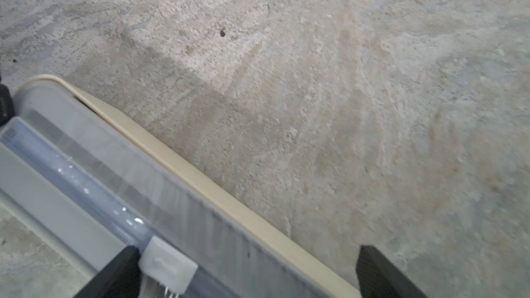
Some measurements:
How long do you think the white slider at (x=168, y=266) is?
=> Best guess, 21 mm.
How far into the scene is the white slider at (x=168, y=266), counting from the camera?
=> Its depth is about 100 mm.
